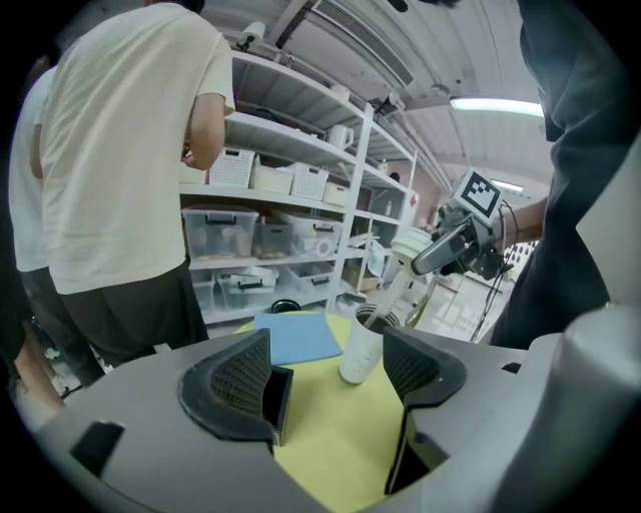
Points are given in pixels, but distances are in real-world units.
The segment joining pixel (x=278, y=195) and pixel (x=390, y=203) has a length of 5.4 ft.
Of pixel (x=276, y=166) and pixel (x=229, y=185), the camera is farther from pixel (x=276, y=166).
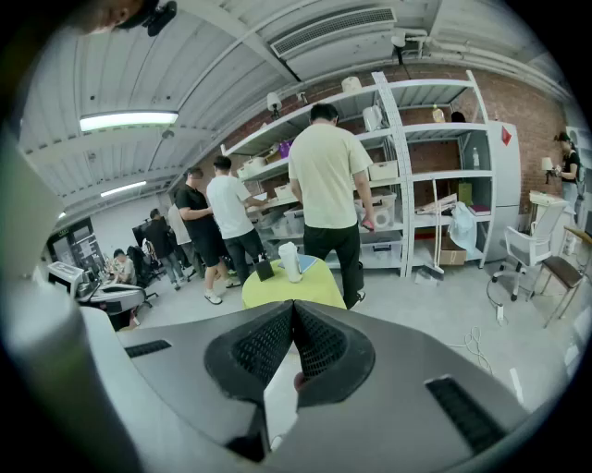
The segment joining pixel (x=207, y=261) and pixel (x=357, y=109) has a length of 8.3 ft.
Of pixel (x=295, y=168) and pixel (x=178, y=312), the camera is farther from pixel (x=178, y=312).
